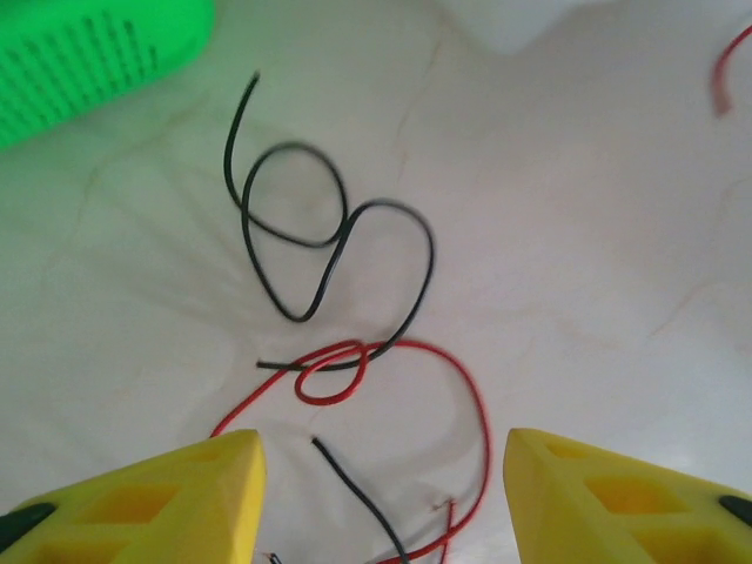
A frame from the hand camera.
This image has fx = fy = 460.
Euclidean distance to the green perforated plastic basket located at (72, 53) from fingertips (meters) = 0.192
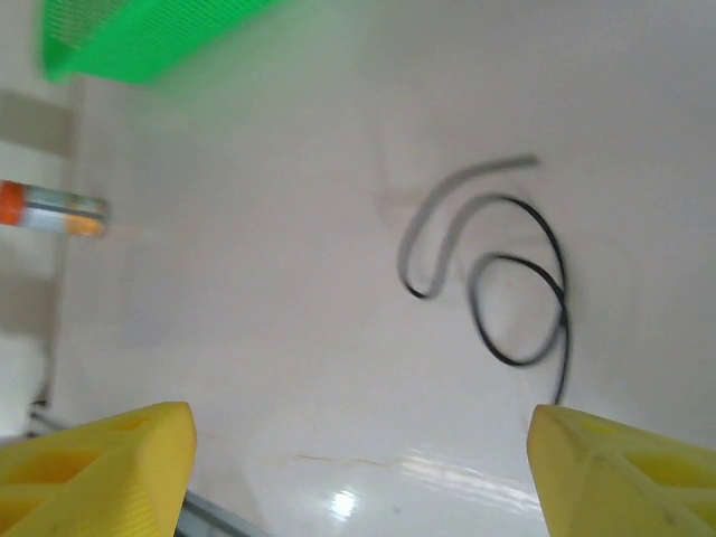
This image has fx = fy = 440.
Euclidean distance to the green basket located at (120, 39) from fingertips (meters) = 0.439
